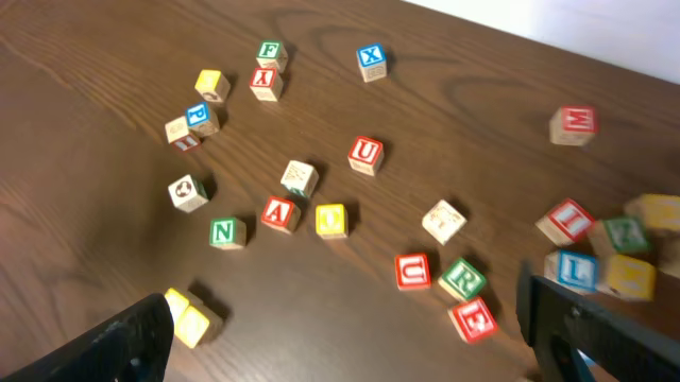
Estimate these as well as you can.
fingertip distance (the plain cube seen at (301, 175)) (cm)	29.6
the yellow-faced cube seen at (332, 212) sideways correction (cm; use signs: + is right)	-0.6
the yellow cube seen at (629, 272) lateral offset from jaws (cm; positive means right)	+25.4
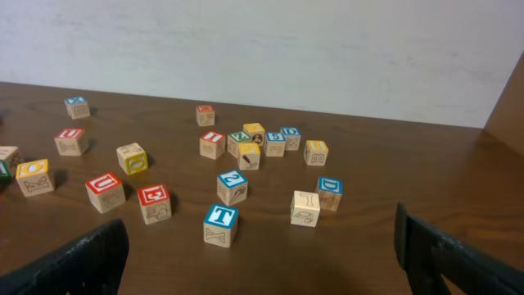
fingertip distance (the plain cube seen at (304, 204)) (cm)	22.6
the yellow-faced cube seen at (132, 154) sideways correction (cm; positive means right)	-17.5
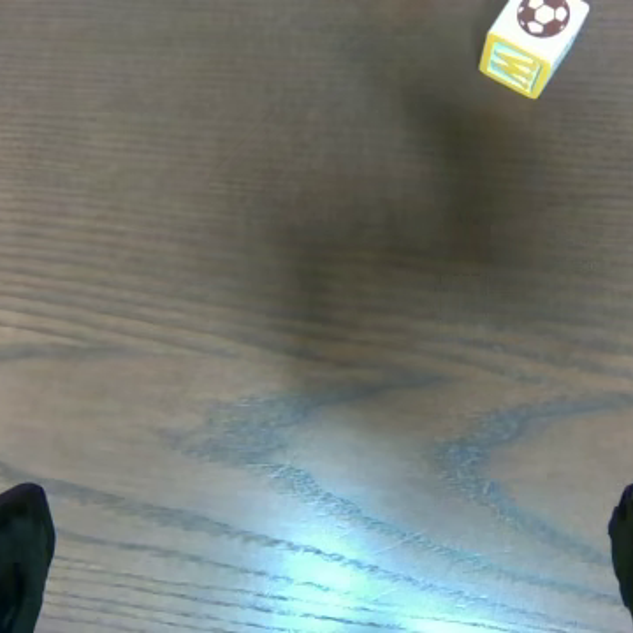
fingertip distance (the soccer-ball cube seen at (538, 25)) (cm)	22.1
